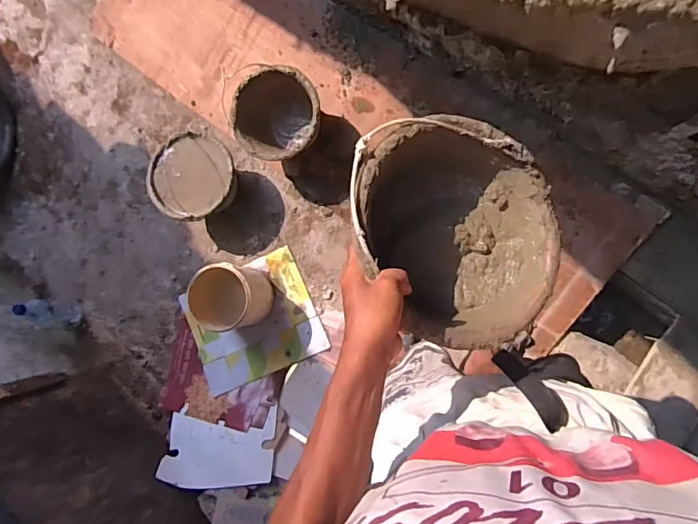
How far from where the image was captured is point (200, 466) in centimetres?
132.3

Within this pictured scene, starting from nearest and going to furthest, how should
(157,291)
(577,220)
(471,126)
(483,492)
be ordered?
(483,492)
(471,126)
(577,220)
(157,291)

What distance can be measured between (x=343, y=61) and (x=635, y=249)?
0.911 m

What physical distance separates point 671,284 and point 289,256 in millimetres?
1025

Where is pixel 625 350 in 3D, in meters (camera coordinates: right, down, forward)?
(0.795, 0.254, 1.405)

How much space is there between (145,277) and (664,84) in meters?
1.409

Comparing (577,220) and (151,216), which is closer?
(577,220)

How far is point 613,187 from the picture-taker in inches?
47.71

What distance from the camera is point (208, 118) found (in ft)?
4.819

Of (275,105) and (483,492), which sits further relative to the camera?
(275,105)

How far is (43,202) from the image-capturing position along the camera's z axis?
5.184ft

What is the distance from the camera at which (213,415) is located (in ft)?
4.546

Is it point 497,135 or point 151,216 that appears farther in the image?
point 151,216

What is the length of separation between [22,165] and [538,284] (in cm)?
171.0

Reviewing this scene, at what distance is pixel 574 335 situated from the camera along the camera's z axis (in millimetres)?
1286

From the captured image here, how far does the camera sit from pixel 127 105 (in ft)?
5.072

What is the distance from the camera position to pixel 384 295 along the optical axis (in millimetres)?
450

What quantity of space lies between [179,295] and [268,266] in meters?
0.287

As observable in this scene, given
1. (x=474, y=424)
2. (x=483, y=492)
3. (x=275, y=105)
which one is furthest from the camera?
(x=275, y=105)

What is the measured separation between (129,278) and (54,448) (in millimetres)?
528

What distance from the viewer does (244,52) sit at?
4.710 ft

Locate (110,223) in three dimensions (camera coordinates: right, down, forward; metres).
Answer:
(-0.774, -0.126, 1.583)

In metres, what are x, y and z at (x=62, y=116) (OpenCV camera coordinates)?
(-0.915, -0.463, 1.559)
